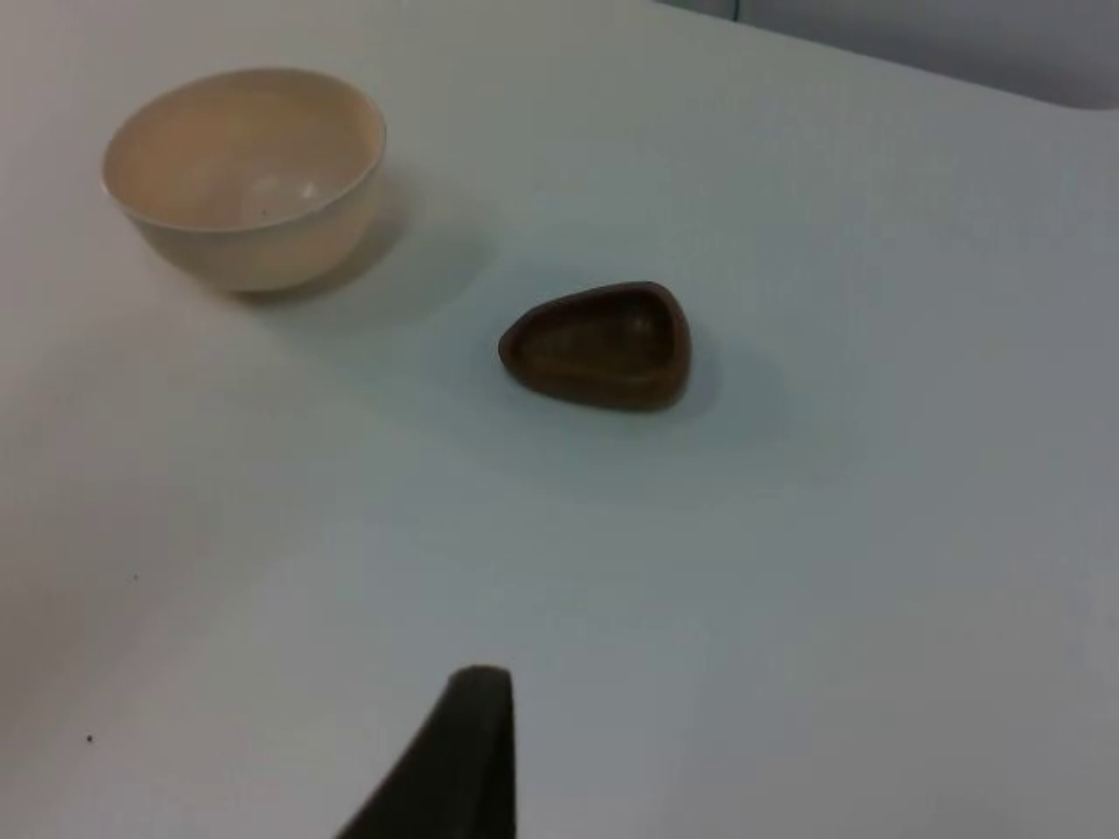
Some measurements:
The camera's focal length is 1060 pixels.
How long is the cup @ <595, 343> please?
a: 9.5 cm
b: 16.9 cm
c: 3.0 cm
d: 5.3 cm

a: 9.5 cm

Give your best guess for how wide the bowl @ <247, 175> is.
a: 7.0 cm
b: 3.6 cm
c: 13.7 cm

c: 13.7 cm

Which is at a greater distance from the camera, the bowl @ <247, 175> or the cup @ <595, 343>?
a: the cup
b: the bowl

b: the bowl

